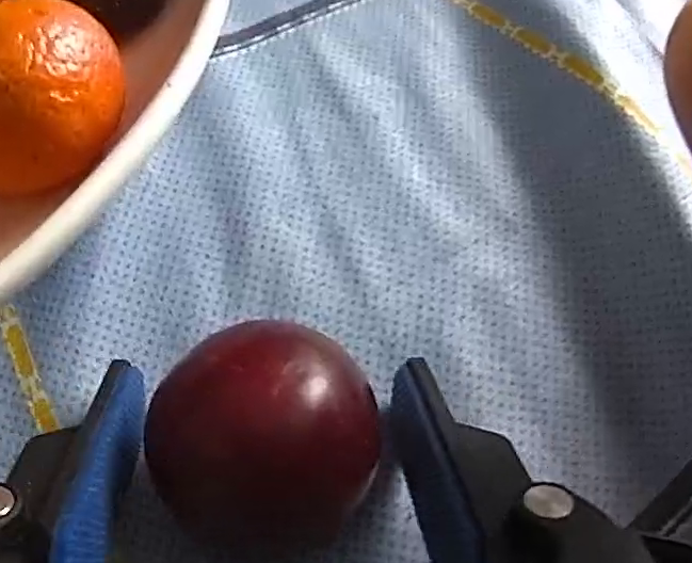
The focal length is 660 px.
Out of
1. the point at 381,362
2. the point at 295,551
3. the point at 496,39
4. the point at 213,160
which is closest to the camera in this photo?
the point at 295,551

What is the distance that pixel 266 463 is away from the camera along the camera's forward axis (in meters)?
0.094

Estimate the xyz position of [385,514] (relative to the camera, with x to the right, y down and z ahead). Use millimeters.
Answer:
(8, 44, 118)

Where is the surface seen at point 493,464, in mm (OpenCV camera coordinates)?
(22, 27, 91)

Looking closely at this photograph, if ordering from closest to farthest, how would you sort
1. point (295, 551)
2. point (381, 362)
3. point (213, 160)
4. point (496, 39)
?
1. point (295, 551)
2. point (381, 362)
3. point (213, 160)
4. point (496, 39)

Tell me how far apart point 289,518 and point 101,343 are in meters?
0.058

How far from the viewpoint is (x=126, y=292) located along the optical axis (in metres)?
0.137

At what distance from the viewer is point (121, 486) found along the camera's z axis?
10.2cm

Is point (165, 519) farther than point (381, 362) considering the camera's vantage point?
No

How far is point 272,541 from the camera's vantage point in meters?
0.099

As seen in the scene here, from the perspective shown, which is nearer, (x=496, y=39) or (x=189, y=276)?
(x=189, y=276)

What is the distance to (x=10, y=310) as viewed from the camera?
0.433 feet

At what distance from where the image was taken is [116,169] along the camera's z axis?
0.107 metres

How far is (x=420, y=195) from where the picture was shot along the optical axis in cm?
15.6

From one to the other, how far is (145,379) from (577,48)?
14.2 centimetres

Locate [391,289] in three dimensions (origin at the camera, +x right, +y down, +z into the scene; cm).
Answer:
(1.0, 0.2, 14.4)

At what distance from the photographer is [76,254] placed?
13.9 cm

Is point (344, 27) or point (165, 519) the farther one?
point (344, 27)

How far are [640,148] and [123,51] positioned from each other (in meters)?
0.133

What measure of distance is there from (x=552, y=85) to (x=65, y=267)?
0.134m

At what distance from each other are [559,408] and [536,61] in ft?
0.324

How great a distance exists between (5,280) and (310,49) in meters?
0.116

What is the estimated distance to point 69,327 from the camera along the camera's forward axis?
130mm
